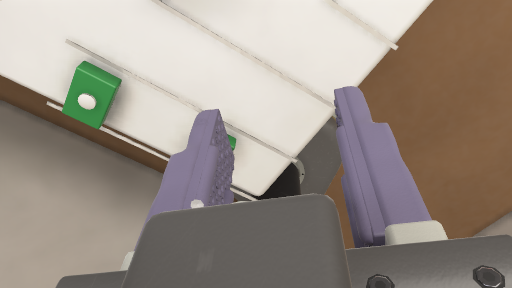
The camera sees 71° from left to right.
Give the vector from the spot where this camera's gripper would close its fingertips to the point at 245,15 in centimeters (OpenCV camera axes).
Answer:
(-2.5, -16.5, 32.8)

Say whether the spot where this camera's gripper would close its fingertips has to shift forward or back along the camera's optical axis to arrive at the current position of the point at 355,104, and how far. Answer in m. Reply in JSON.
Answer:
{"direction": "back", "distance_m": 0.026}

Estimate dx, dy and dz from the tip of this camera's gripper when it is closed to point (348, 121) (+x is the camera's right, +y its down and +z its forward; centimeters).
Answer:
(2.1, 0.0, -3.3)

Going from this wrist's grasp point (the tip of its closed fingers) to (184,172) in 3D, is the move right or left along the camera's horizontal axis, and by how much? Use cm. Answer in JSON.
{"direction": "left", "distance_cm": 3.4}

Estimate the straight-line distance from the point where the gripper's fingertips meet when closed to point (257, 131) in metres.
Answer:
0.438

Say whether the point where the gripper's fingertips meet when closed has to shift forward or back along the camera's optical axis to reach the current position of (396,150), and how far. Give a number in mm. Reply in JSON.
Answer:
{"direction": "back", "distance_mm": 51}

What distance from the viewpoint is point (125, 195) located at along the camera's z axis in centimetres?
142.9

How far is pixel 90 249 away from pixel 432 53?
4.373 ft

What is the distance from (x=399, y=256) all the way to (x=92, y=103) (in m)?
0.548

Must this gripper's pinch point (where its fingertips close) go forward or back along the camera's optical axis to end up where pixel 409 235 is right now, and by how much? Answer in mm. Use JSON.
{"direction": "back", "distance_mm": 77}

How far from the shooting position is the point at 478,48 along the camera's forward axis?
4.019 feet

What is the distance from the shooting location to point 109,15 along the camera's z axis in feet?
1.619

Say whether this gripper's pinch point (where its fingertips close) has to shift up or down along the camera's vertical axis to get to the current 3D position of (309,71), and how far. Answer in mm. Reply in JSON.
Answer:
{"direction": "up", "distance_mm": 98}

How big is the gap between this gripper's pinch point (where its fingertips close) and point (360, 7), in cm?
38.0

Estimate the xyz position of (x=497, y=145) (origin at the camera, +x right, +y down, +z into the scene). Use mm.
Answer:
(970, 6, 1453)

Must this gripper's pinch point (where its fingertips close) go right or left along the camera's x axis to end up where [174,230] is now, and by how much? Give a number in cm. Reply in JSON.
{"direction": "left", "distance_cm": 2.3}

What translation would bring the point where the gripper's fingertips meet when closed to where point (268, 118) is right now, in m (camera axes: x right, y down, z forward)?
(0.009, -0.033, 0.422)

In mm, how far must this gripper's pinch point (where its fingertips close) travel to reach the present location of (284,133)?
439

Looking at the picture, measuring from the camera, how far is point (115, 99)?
1.873 feet

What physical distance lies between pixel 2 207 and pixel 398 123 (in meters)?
1.413
